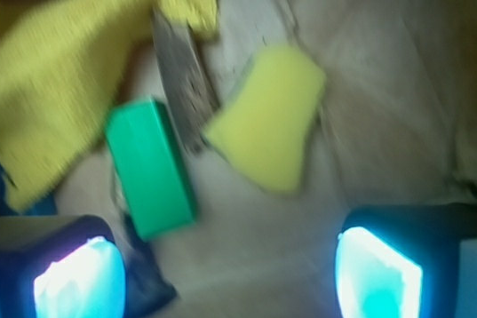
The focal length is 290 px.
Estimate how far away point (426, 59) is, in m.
0.13
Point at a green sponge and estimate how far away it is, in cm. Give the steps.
Location: (140, 136)
Opposite edges: (130, 105), (170, 229)
Size in pixels = √((170 - 130)² + (229 - 105)²) = 130 px
Actual size ≈ 6.2 cm
Distance = focal length × actual size / size in pixels = 290 × 6.2 / 130 = 13.8 cm
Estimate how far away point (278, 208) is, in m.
0.14
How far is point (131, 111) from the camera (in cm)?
13.9
